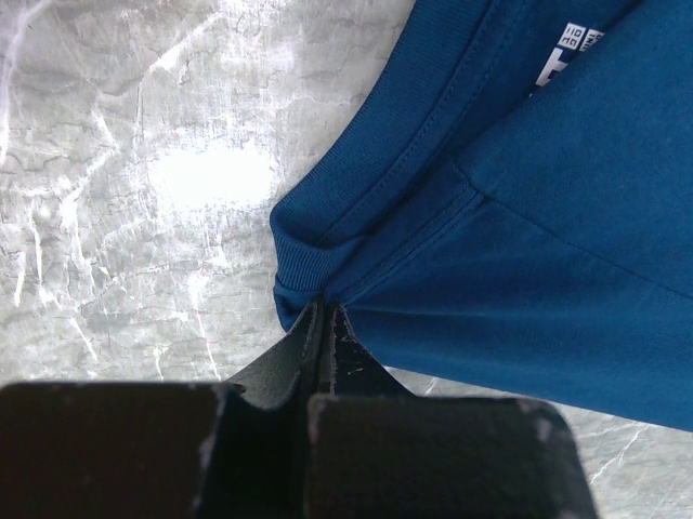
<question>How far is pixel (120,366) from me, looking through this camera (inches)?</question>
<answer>About 7 in</answer>
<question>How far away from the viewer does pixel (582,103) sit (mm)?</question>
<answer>About 114 mm</answer>
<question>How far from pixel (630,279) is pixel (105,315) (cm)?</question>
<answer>About 19 cm</answer>
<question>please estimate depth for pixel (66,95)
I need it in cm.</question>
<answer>About 12 cm</answer>
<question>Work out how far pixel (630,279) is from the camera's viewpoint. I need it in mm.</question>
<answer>About 142 mm</answer>
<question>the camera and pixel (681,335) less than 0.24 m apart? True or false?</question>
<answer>True</answer>
